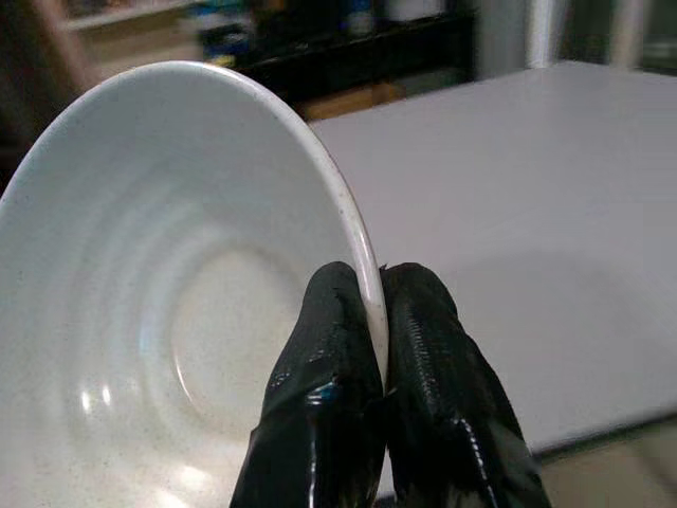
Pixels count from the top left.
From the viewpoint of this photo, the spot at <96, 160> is 0.138 m away.
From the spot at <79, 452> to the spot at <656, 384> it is 0.269 m.
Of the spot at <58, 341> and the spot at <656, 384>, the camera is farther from the spot at <656, 384>.
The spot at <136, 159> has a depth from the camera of 0.139 m.
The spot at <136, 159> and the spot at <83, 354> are 0.075 m apart.
